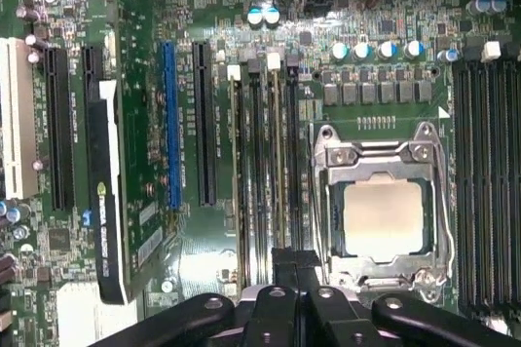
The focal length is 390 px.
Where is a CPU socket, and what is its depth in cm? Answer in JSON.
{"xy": [382, 200], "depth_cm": 21.0}
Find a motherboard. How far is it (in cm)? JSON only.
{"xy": [174, 125], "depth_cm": 21.5}
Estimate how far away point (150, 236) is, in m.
0.173
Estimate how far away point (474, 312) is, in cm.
20.7
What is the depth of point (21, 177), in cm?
20.3
